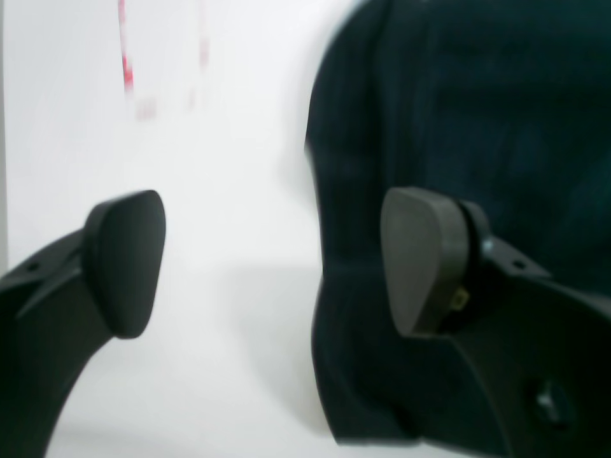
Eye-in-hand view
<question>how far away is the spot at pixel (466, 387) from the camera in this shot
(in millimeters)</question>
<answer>220 mm</answer>
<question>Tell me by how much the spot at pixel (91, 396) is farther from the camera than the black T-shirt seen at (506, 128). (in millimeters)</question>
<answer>56 mm</answer>
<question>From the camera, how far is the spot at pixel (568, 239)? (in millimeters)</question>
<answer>217 mm</answer>
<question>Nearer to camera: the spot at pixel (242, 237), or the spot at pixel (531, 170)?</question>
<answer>the spot at pixel (531, 170)</answer>
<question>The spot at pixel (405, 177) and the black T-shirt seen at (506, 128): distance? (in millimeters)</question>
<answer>68 mm</answer>
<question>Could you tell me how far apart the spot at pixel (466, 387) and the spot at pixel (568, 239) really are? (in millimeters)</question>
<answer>109 mm</answer>
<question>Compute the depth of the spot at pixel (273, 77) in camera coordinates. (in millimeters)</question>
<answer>273 mm</answer>
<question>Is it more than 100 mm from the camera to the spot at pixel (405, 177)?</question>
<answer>yes</answer>
